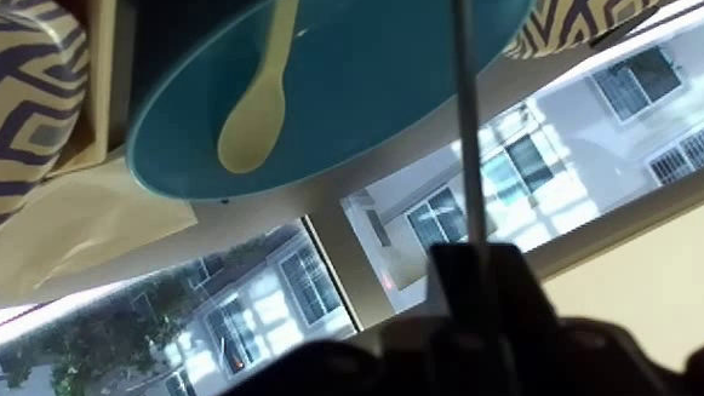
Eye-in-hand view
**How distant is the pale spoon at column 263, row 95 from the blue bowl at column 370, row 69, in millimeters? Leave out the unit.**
63

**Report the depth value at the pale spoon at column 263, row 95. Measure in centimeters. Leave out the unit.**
38.1

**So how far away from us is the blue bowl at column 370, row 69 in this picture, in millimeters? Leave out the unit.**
421

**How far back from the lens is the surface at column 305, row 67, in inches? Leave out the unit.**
16.6

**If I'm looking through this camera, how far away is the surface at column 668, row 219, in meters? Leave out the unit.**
1.042

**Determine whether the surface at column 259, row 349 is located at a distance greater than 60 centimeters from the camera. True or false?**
true

